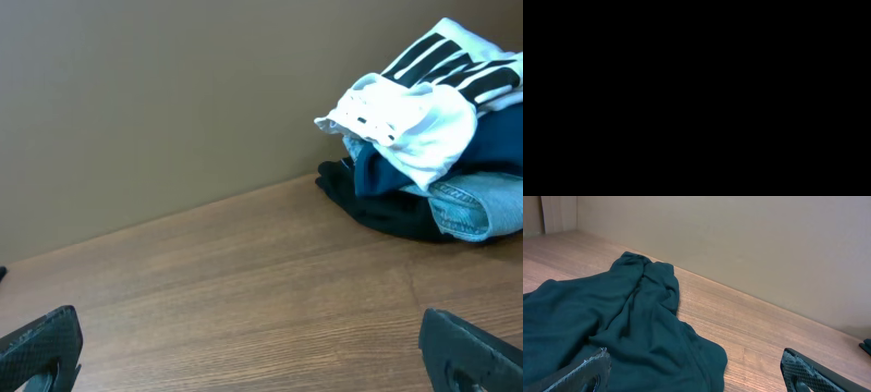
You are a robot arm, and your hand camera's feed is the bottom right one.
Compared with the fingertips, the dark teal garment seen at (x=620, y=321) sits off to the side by 0.125 metres left.
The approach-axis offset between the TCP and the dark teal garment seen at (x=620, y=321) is 0.170 metres.
